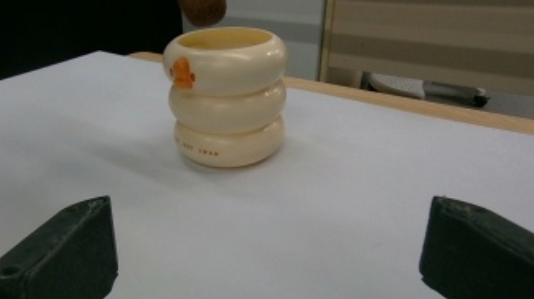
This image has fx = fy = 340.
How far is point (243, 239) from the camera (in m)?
0.23
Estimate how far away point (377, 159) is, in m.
0.30
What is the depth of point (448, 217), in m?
0.08
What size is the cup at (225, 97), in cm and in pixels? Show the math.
Physical size ≈ 12.8 cm
Opposite edges: (225, 27), (225, 167)
Size in the image = 167 - 27 = 140 px
